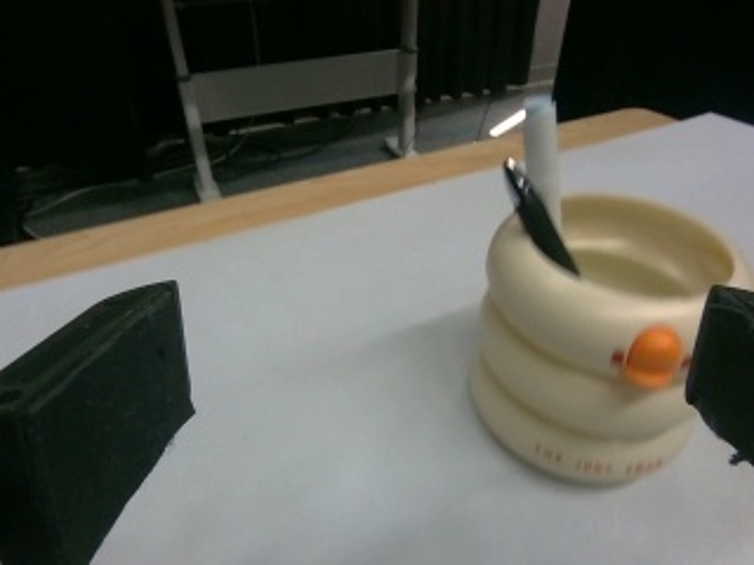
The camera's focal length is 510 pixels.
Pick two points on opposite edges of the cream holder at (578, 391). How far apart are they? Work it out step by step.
Real span ≈ 12.5 cm
Edges: (535, 465), (648, 204)
Span in the image = √((648 − 535)² + (465 − 204)²) = 284 px
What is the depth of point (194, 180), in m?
1.791
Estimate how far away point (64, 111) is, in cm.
149.9
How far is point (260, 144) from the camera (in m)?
2.090
